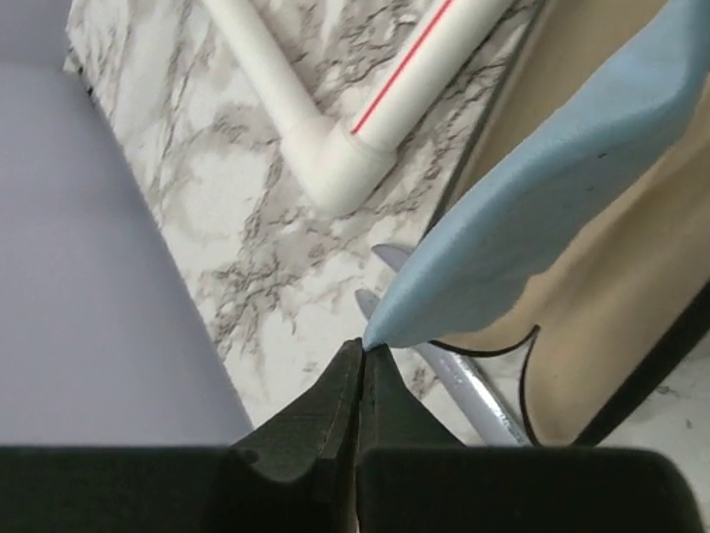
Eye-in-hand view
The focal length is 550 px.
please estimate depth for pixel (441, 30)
220 mm
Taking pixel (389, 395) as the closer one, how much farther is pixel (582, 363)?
114 mm
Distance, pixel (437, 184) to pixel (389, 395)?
175 mm
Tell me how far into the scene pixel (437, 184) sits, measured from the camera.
263 mm
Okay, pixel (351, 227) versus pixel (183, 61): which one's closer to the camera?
pixel (351, 227)
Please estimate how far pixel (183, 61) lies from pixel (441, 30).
251 mm
